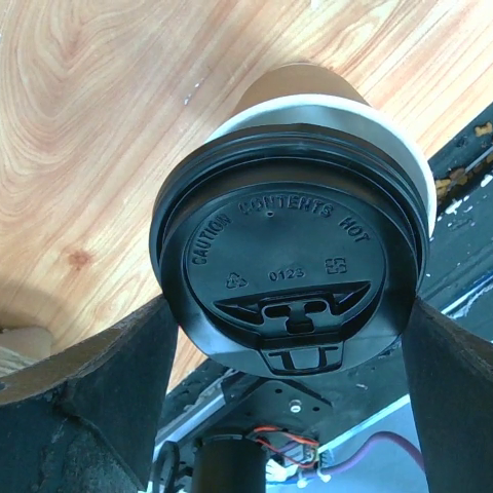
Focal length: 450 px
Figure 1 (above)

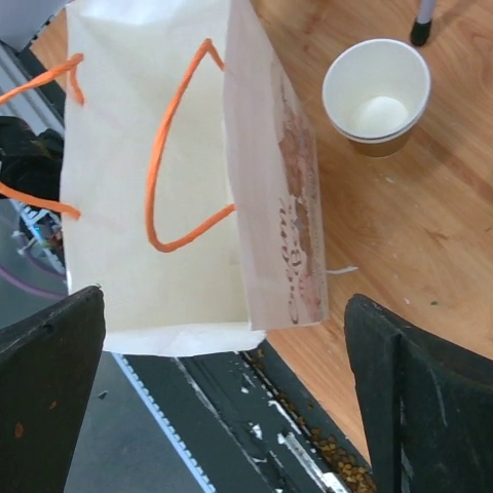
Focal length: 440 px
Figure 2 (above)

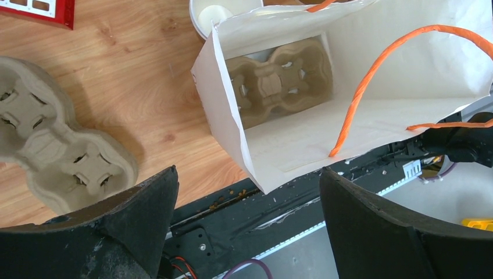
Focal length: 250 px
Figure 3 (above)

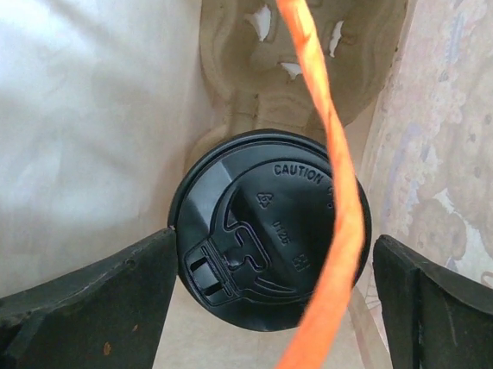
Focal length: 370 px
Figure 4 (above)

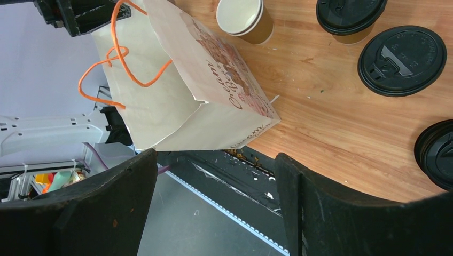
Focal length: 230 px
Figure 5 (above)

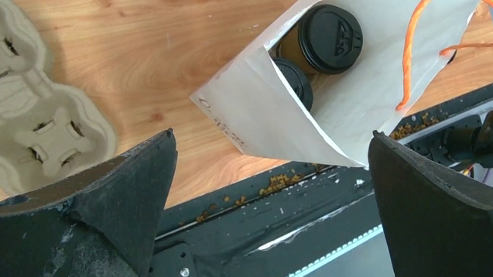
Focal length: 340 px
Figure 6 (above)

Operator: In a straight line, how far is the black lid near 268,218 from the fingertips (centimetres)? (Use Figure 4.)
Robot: 1.1
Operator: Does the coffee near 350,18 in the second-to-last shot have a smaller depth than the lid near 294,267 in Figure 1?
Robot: No.
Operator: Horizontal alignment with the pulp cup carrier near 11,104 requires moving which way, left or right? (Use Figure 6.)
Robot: left
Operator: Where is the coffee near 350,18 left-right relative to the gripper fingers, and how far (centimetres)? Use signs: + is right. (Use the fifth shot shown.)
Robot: 17.9
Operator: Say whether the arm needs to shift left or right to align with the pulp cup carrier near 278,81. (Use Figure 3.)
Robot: right
